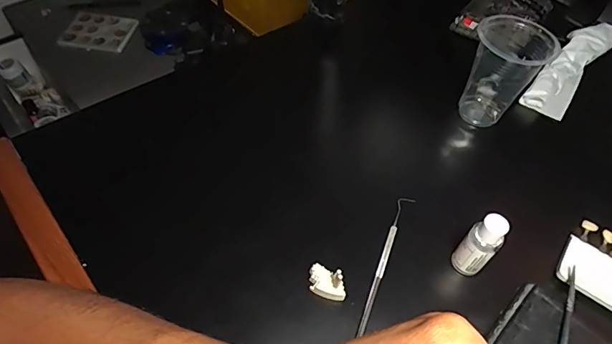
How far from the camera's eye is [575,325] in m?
0.30

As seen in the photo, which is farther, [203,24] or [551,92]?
[203,24]

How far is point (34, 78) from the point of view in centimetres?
84.0

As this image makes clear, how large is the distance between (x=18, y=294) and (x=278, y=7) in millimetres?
605

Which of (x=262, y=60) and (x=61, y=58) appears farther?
(x=61, y=58)

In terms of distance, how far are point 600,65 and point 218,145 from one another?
0.46 metres

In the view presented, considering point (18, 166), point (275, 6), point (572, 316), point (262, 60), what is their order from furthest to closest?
1. point (275, 6)
2. point (262, 60)
3. point (18, 166)
4. point (572, 316)

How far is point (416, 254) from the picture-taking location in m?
0.50

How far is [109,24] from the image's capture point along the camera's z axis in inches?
31.59

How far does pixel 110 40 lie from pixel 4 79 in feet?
0.73

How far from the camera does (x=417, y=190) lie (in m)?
0.49

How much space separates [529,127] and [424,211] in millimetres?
147

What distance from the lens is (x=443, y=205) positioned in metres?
0.49

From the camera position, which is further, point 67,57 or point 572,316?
point 67,57

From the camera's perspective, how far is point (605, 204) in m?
0.48

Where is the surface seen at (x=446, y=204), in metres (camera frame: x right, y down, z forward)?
(0.162, 0.038, 0.492)

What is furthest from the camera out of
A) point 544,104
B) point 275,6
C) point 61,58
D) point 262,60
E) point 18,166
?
point 61,58

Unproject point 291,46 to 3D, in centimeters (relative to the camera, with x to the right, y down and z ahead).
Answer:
(-1.8, -15.4, 52.1)

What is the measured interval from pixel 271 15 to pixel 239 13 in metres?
0.06

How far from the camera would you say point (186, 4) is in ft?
2.54

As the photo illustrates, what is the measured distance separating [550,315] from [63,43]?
799 mm

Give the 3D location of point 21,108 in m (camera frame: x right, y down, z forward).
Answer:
(-0.570, -0.127, 0.853)

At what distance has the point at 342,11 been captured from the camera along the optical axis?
0.52 m
